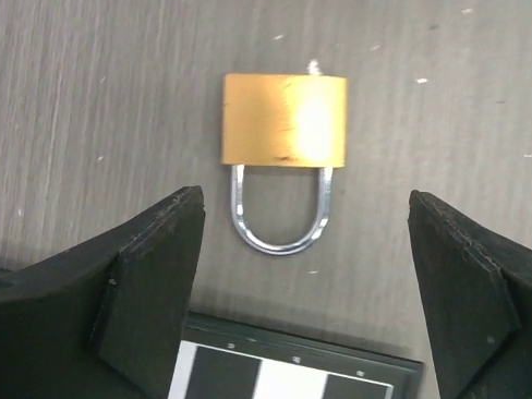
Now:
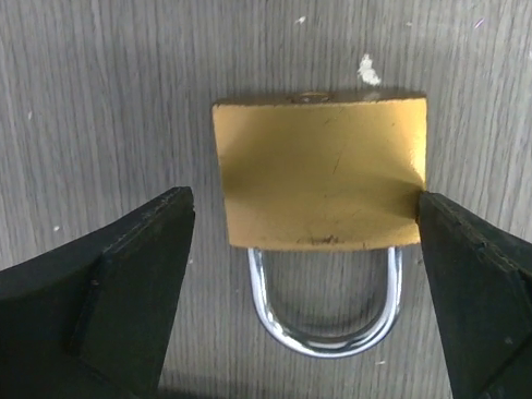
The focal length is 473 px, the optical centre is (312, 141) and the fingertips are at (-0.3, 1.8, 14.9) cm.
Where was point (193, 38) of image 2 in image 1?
[216, 41]
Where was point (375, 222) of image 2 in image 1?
[314, 150]
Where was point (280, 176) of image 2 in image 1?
[260, 116]
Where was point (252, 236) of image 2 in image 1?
[237, 157]
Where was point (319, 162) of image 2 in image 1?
[284, 108]
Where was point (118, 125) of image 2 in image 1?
[159, 90]
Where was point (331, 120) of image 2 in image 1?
[293, 83]
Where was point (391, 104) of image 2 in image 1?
[327, 78]
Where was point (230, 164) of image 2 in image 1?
[230, 109]
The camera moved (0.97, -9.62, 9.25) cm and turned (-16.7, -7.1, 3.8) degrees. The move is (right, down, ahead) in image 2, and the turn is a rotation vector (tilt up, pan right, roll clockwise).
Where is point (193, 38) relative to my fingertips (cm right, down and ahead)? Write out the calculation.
Match in image 1: (216, 41)
Lens distortion: small
Without the rotation = (216, 41) rotated by (16.7, 7.1, -3.8) degrees = (257, -108)
Shift in y = -108 - 38 = -146 px
Pixels from centre = -108 - 141 = -249 px
Depth = (focal length * move down - pixels from centre * move ahead) / shift = (473 * (-9.62) - (-249) * 9.25) / (-146) = (-4550.26 - (-2303.25)) / (-146) = -2247.01 / (-146) = 15.4 cm
Right of the camera = (x - centre x) * depth / focal length = (193 - 312) * 15.4 / 473 = -3.9 cm
Down from the camera = (y - centre y) * depth / focal length = (38 - 141) * 15.4 / 473 = -3.4 cm
From the fingertips = (right, down, depth) - fingertips = (-3.9, -3.4, 15.4) - (-0.3, 1.8, 14.9) = (-3.6, -5.2, 0.5) cm
Is that point where the fingertips would close? no
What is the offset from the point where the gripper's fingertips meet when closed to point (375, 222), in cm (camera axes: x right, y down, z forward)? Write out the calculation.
Match in image 1: (314, 150)
Lens distortion: small
Without the rotation = (314, 150) rotated by (16.7, 7.1, -3.8) degrees = (370, 6)
Shift in y = 6 - 222 = -216 px
Pixels from centre = 6 - 141 = -135 px
Depth = (focal length * move down - pixels from centre * move ahead) / shift = (473 * (-9.62) - (-135) * 9.25) / (-216) = (-4550.26 - (-1248.75)) / (-216) = -3301.51 / (-216) = 15.3 cm
Right of the camera = (x - centre x) * depth / focal length = (375 - 312) * 15.3 / 473 = 2.0 cm
Down from the camera = (y - centre y) * depth / focal length = (222 - 141) * 15.3 / 473 = 2.6 cm
From the fingertips = (right, down, depth) - fingertips = (2.0, 2.6, 15.3) - (-0.3, 1.8, 14.9) = (2.3, 0.8, 0.4) cm
Is that point where the fingertips would close? maybe
